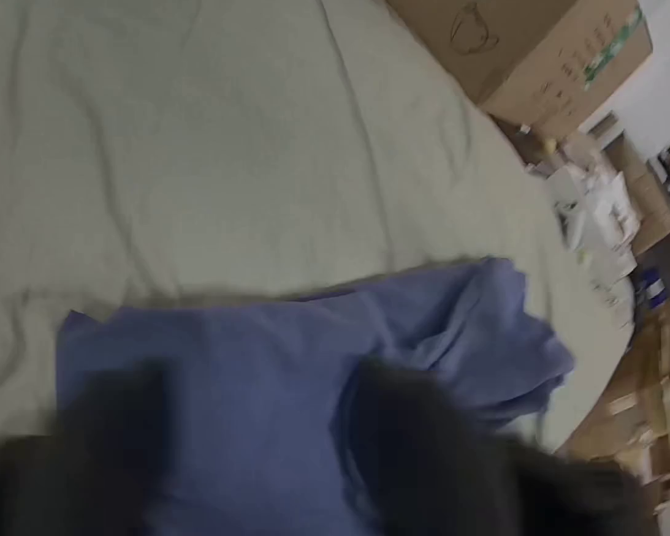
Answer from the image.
Depth of point 138,91 from the viewer? No need to be exact.
=> 24 centimeters
Point 182,277 is how far from point 140,323? No need to be exact.
=> 5 centimeters
Am I right that point 140,54 is closer to the camera than point 111,273, or not?
=> no
Are the camera and point 39,93 separated by more than 10 centimeters?
=> yes
